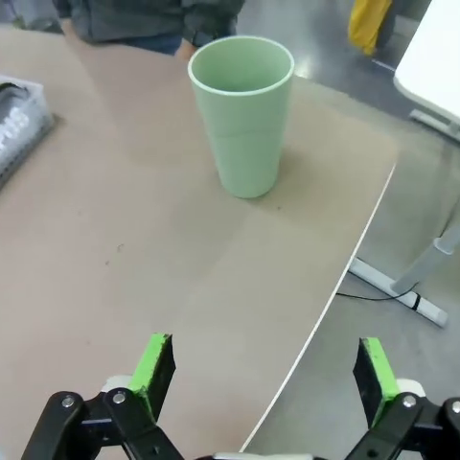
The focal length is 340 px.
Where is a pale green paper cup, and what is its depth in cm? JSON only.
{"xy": [244, 115], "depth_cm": 26.1}
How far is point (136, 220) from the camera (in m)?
0.381
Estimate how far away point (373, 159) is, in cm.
41.1
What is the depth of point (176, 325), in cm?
32.8
